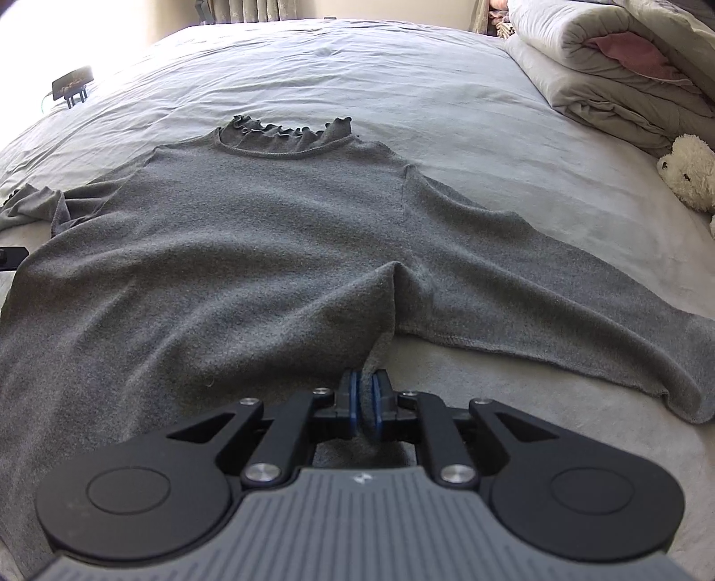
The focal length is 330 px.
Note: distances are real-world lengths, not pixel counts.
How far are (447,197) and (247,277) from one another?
16.3 centimetres

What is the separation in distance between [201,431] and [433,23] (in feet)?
8.05

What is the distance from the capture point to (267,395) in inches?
5.71

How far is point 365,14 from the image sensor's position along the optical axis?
5.440 feet

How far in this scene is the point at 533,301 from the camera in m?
0.19

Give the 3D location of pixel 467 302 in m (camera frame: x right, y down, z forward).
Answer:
(0.065, 0.004, 0.195)

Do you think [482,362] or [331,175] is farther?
[331,175]

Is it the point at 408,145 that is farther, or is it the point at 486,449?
the point at 408,145

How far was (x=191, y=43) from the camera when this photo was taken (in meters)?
0.88

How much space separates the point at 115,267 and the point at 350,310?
18.2 centimetres

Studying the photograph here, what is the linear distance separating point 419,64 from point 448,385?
2.031 feet

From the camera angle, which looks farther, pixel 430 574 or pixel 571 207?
pixel 571 207

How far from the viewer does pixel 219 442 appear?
6.4 centimetres

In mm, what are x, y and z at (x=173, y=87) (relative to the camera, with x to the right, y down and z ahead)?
(-372, -418, 487)

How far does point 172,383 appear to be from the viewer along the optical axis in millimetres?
151

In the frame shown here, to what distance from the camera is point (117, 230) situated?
230 millimetres

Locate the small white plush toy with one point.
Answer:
[690, 177]

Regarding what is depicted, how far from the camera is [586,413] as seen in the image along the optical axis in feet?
0.50
